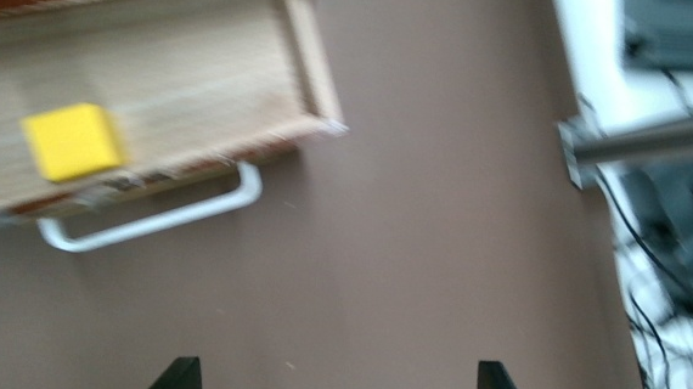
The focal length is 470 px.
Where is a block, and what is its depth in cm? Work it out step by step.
Position in the image: (69, 140)
Opposite edges: (64, 107), (84, 176)
Apparent size = sqrt((84 - 64)^2 + (176 - 107)^2) = 72 px
Actual size: about 5.4 cm
Distance from the camera = focal length * actual size / apparent size = 470 * 5.4 / 72 = 35.2 cm
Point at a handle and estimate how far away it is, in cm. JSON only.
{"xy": [153, 221], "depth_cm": 40.0}
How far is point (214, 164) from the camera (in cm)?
36.7
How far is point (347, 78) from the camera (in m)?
0.573
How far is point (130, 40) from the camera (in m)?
0.404
